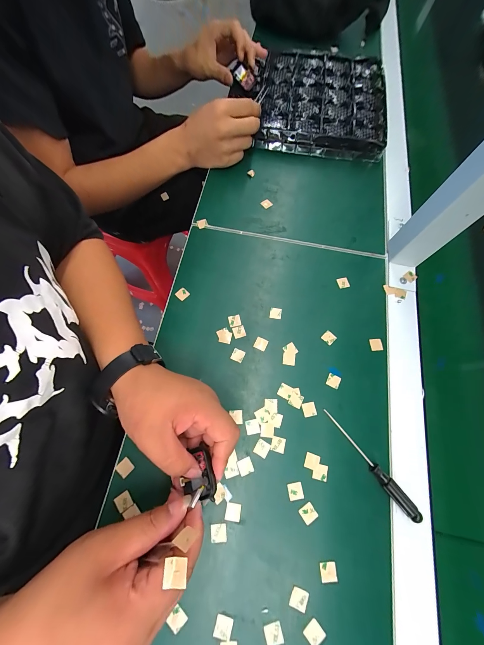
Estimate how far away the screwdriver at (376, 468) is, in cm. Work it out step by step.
Edge pixels: (323, 410), (421, 522)
Real size across the line of sight ~ 16.3 cm
Apparent size = sqrt((421 - 323)**2 + (522 - 410)**2) = 149 px
Focal length ~ 240 px
Depth = focal length * real size / apparent size = 240 * 16.3 / 149 = 26.3 cm
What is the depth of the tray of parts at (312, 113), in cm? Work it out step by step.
Edge pixels: (255, 99), (385, 99)
Real size across the line of sight ~ 25.0 cm
Apparent size = 385 - 255 = 130 px
Depth = focal length * real size / apparent size = 240 * 25.0 / 130 = 46.2 cm
